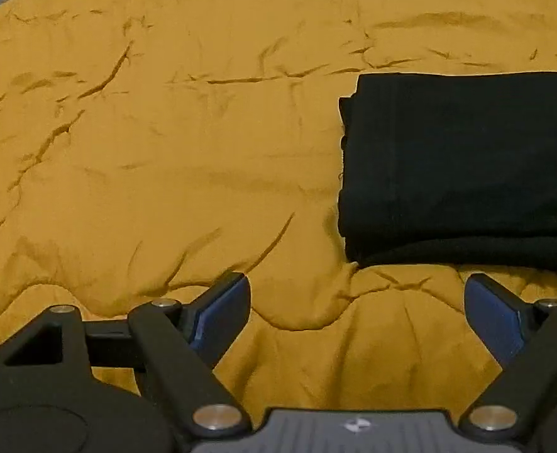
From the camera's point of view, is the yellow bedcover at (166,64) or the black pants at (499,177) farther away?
the yellow bedcover
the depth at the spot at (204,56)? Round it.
0.57 meters
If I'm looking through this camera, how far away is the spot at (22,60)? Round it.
0.64 meters
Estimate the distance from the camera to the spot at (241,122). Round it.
0.43 meters
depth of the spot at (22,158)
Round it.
0.42 meters
